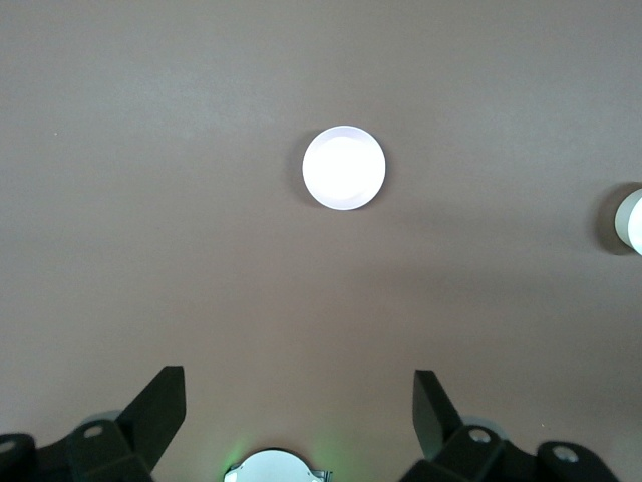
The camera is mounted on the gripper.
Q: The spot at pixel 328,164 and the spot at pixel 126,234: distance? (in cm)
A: 34.3
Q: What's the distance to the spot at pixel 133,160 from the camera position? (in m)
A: 0.599
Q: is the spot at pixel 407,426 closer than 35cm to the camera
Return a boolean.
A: False
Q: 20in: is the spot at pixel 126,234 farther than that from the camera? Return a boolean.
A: True
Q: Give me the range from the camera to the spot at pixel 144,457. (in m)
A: 0.119
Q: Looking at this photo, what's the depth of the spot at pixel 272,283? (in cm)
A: 64.1
